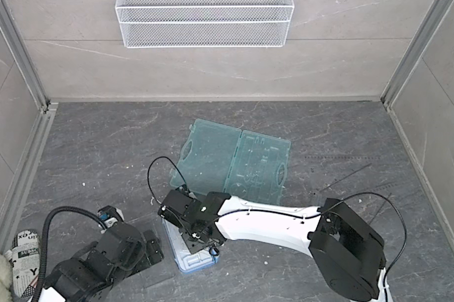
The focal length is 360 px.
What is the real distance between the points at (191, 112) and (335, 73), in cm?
49.2
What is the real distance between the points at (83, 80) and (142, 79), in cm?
19.6
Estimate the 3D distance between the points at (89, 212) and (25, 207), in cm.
37.5
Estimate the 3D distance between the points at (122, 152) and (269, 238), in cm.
63.2
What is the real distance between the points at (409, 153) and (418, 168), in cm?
5.5
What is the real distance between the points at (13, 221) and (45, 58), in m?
0.502
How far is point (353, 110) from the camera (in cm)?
121.2
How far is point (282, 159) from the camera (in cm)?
107.4
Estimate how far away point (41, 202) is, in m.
0.995
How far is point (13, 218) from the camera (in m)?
0.986
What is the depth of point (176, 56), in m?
1.138
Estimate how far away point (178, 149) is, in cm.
109.8
